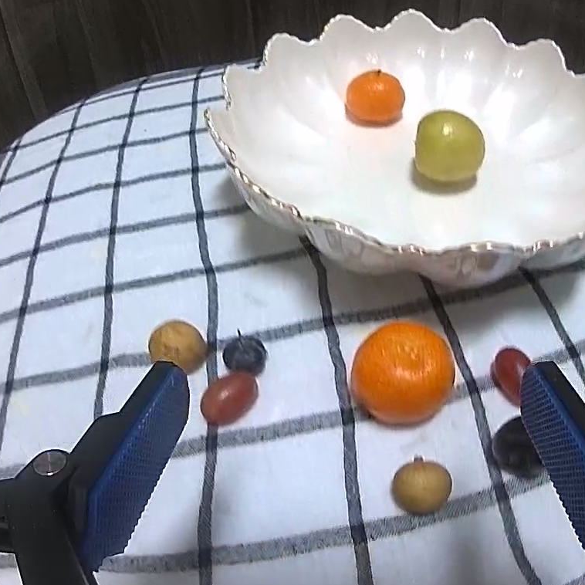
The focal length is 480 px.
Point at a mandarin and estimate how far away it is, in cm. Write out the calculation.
Location: (404, 363)
Endpoints: (366, 409), (440, 335)
Size in pixels = √((440 - 366)² + (409 - 335)²) = 105 px
Physical size ≈ 4.4 cm
Depth = focal length × physical size / size in pixels = 480 × 4.4 / 105 = 20.1 cm
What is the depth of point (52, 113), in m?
0.513
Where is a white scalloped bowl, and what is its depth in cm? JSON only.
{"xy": [563, 168], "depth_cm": 31.2}
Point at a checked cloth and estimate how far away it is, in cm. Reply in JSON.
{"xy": [272, 583], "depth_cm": 14.5}
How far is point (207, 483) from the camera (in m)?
0.176
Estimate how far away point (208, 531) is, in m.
0.160
